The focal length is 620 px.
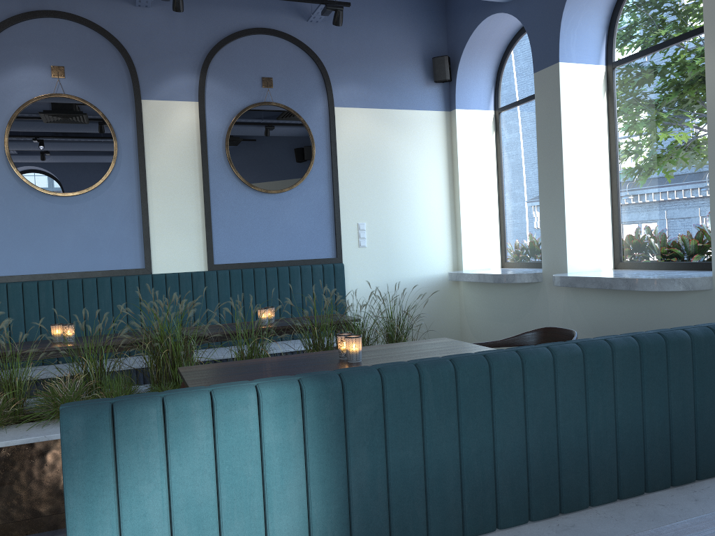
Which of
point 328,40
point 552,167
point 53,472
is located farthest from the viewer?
point 328,40

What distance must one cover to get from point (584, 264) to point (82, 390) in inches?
149

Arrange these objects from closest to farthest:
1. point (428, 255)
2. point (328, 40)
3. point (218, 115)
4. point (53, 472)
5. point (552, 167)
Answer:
point (53, 472) < point (552, 167) < point (218, 115) < point (328, 40) < point (428, 255)

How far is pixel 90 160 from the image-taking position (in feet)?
17.3

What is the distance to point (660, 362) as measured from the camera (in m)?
1.96

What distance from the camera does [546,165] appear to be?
16.9 ft

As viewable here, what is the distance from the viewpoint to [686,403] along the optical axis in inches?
78.9

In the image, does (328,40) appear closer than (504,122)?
Yes

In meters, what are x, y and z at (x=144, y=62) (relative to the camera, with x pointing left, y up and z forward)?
(1.86, 1.80, 5.42)

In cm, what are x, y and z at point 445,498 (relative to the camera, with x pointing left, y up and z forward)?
(-24, -63, 169)

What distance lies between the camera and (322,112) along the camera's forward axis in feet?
19.7

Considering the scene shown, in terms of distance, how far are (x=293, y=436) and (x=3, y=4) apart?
16.8 ft

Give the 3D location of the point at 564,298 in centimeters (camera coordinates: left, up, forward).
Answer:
(-168, -25, 502)

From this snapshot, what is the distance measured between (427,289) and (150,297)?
2.75 meters

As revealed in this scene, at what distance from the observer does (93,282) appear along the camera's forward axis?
5218mm

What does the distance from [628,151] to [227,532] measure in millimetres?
4545

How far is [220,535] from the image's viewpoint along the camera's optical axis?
4.85 feet

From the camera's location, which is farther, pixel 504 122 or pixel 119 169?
pixel 504 122

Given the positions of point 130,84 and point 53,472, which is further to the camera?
point 130,84

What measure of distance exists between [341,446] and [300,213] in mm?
4504

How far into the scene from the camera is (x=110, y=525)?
4.53 ft

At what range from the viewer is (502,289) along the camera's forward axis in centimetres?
583

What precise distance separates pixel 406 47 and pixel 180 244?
3023 millimetres
